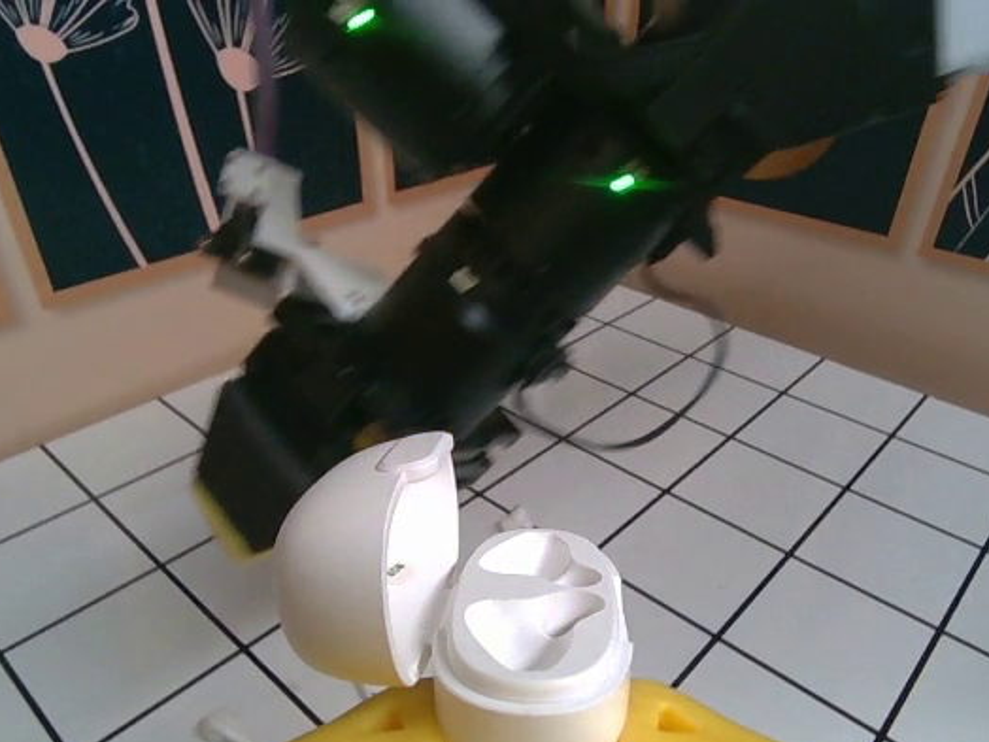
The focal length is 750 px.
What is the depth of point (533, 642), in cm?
8.2
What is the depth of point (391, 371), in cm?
24.7
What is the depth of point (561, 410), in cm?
65.5
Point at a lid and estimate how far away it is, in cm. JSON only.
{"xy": [368, 542], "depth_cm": 7.2}
